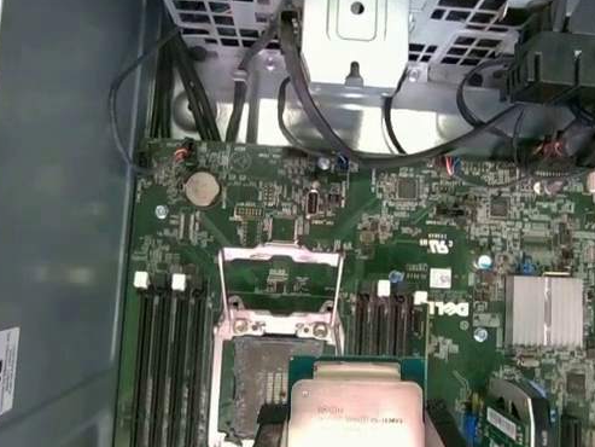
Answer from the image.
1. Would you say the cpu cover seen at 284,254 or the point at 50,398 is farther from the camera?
Comparing the point at 50,398 and the cpu cover seen at 284,254, the more distant object is the cpu cover seen at 284,254.
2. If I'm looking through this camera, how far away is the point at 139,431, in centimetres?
In this image, the depth of the point at 139,431 is roughly 27.4 centimetres.
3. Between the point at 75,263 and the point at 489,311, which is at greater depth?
For the point at 75,263 versus the point at 489,311, the deeper object is the point at 489,311.
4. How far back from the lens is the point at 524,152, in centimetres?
The estimated depth of the point at 524,152 from the camera is 29.0 centimetres.
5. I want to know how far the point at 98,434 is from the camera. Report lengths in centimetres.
The point at 98,434 is at a depth of 26.3 centimetres.
